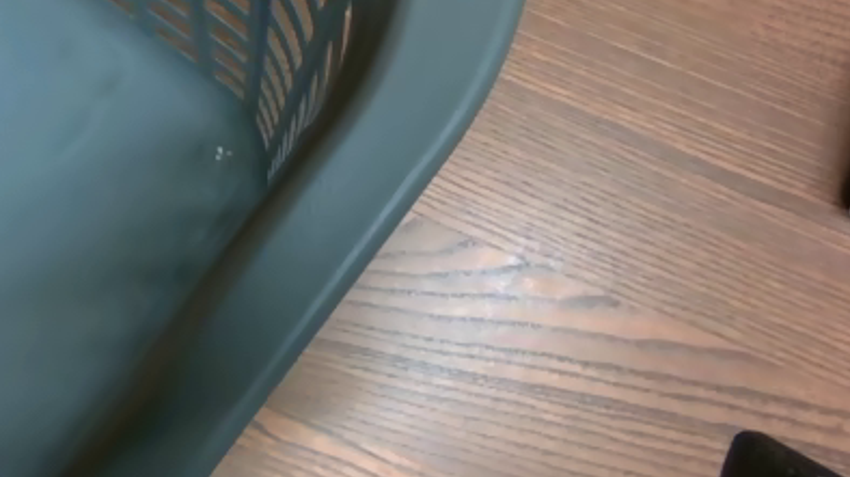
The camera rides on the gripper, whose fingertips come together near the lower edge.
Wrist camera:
Operator: How far forward must the end effector still travel before its fingertips come level with the grey basket @ (380, 137) (inches)?
Robot: approx. 0.4 inches
Operator: For alignment with the grey basket @ (380, 137), what lateral step should the arm take (inches)?
Robot: right by 0.2 inches
Operator: Seen from my wrist camera, is the grey basket @ (380, 137) above or below my line, and how far (inches)?
Robot: up by 1.8 inches
